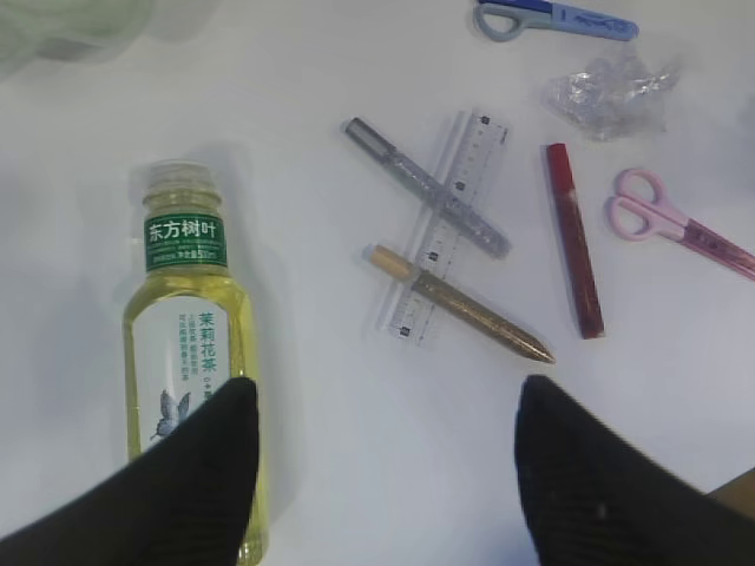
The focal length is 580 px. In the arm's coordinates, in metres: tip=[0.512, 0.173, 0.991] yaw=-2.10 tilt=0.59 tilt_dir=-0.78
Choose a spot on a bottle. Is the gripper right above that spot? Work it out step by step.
Bottle: pixel (195, 367)
Where the gripper would land: (317, 394)
Error right in the picture ≈ -0.061 m
Error up in the picture ≈ 0.014 m
Picture right, in the arm's axes = (cos(yaw), sin(yaw)) = (cos(-2.10), sin(-2.10)) = (-0.505, -0.863)
Picture up, in the arm's axes = (-sin(yaw), cos(yaw)) = (0.863, -0.505)
Move = error right × picture right + error up × picture up = -0.061 × (-0.505, -0.863) + 0.014 × (0.863, -0.505) = (0.043, 0.046) m
Goal = tip + move = (0.512, 0.173) + (0.043, 0.046) = (0.555, 0.219) m
Distance to move = √(0.043² + 0.046²) = 0.063 m
Lined up (within 0.02 m)? 0.063 ≥ 0.02, so no
